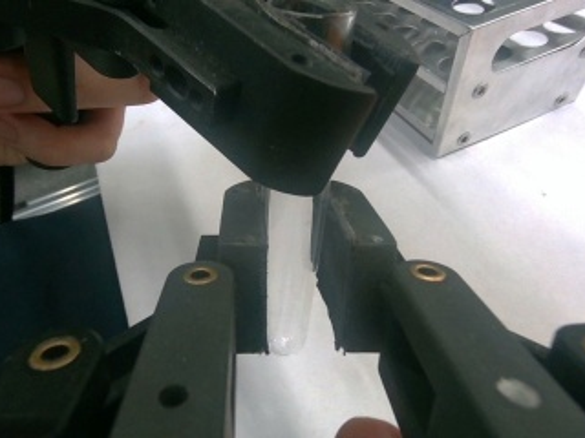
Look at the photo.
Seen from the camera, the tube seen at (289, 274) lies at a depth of 9.5 cm.
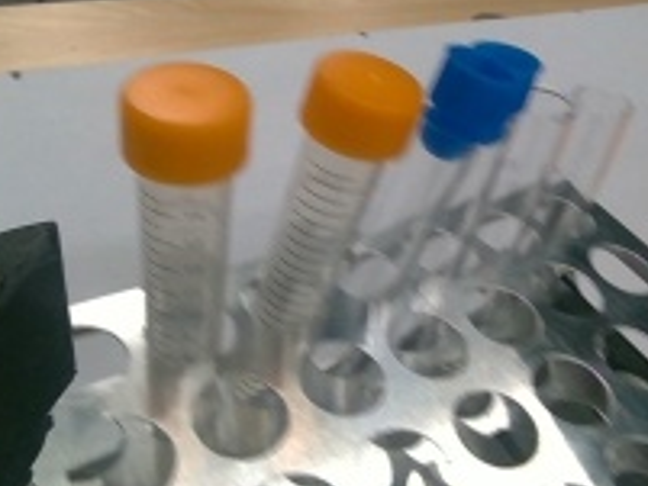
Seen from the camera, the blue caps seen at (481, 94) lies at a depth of 13.6 cm.
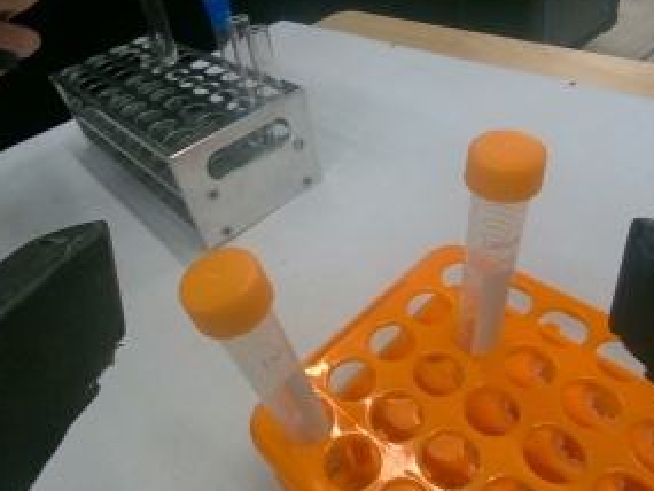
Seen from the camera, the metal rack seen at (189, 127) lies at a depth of 30.7 cm.
